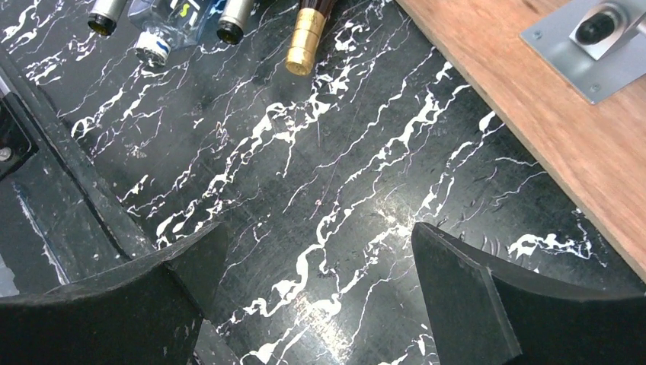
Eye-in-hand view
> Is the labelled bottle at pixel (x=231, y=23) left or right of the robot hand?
Looks like left.
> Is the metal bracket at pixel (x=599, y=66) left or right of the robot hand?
Looks like right.
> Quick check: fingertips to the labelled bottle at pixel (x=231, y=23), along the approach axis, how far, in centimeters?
28.1cm in the pointing direction.
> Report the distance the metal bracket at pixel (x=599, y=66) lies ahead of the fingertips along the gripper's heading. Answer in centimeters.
Close to 19.7cm.
